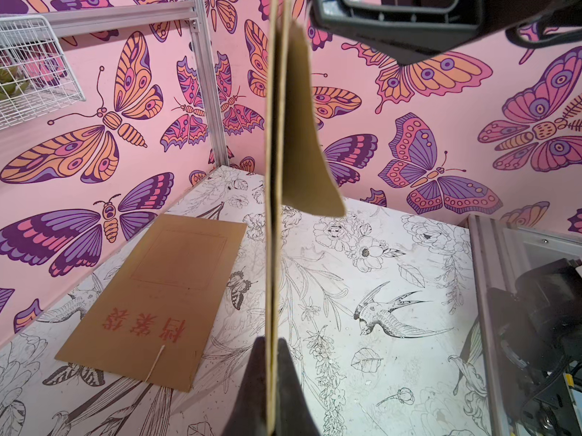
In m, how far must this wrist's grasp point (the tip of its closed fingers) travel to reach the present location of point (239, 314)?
0.370

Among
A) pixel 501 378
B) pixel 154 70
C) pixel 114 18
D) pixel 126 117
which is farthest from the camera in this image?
pixel 154 70

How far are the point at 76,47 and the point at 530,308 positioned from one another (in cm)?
79.0

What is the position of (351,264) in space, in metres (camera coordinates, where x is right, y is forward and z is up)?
(0.123, 0.521, -0.090)

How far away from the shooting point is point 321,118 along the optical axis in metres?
0.634

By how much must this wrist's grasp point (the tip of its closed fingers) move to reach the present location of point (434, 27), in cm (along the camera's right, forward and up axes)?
(7.7, 2.8, 13.5)

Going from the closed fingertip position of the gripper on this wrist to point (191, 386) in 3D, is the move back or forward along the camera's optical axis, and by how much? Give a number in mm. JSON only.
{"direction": "forward", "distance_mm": 257}

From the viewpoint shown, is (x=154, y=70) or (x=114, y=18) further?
(x=154, y=70)

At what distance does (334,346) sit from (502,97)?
0.518 meters

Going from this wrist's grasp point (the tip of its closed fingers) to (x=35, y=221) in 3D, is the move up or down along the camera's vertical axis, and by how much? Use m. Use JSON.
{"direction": "up", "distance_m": 0.043}

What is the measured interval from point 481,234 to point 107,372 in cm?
76.0

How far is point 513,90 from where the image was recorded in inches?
18.52

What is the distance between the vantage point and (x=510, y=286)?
19.08 inches

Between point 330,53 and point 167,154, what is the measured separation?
469 millimetres

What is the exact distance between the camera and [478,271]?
0.506 metres

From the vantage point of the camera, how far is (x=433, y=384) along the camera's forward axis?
14.60 inches

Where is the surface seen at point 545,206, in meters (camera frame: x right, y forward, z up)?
(0.529, 0.559, 0.023)

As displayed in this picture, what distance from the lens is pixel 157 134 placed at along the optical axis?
59.8cm

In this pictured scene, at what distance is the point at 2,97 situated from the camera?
0.291 metres

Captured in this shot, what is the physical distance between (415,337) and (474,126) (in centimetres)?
40.5

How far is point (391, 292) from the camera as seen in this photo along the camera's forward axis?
1.556ft

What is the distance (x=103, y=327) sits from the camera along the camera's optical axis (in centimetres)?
40.8

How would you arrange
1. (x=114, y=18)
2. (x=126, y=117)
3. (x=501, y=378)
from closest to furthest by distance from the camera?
(x=501, y=378) < (x=114, y=18) < (x=126, y=117)

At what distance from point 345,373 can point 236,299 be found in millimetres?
213

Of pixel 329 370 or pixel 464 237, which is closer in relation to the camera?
pixel 329 370

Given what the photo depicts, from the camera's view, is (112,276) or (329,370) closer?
(329,370)

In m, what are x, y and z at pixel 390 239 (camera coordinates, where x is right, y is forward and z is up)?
(0.221, 0.572, -0.046)
